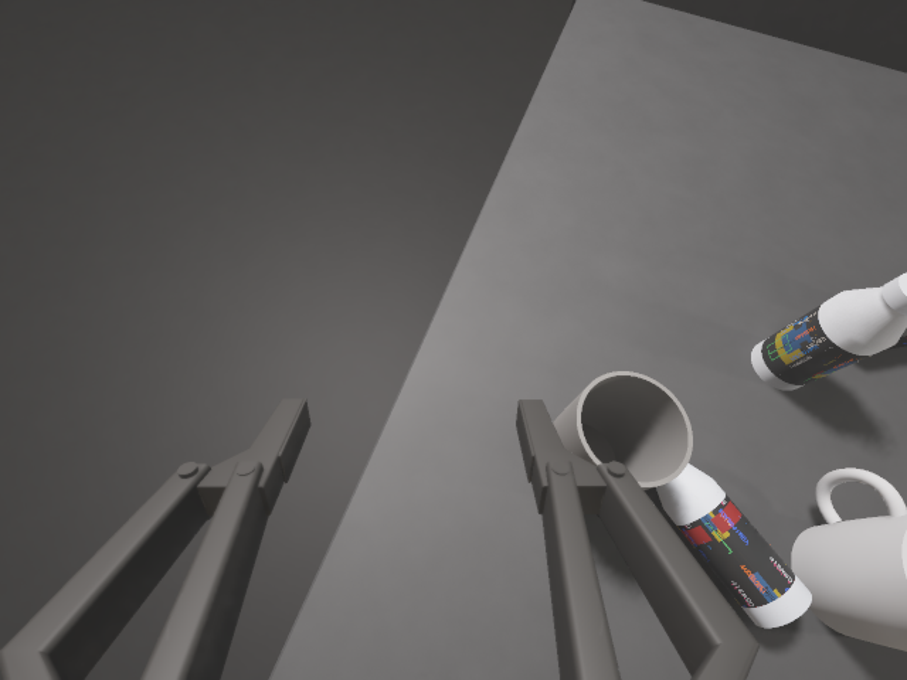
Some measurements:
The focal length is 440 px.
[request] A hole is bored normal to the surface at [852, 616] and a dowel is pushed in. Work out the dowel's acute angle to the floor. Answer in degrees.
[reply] roughly 3°
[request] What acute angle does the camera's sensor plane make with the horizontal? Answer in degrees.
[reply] roughly 27°
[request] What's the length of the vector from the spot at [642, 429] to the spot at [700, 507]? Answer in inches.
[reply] roughly 2.8 inches
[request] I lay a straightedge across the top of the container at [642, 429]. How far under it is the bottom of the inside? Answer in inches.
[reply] roughly 4.4 inches
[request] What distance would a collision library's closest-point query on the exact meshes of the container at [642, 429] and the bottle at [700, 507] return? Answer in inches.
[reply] roughly 0.3 inches
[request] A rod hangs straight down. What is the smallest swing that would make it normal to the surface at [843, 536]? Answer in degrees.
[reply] roughly 88°
